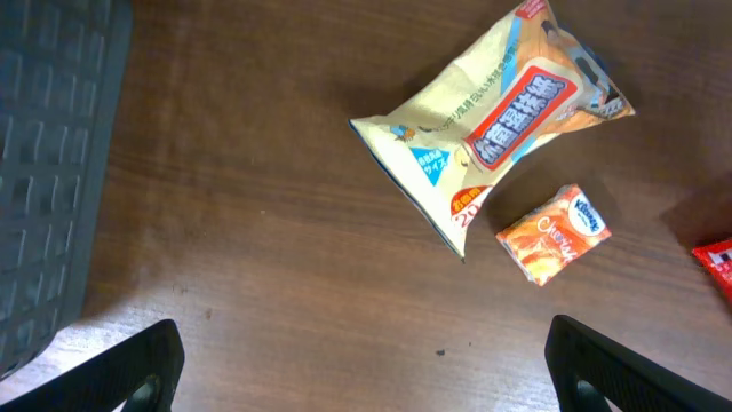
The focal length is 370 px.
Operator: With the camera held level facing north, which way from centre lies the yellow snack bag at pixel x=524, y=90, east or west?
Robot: East
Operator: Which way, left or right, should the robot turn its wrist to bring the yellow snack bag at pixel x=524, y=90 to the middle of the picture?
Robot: Right
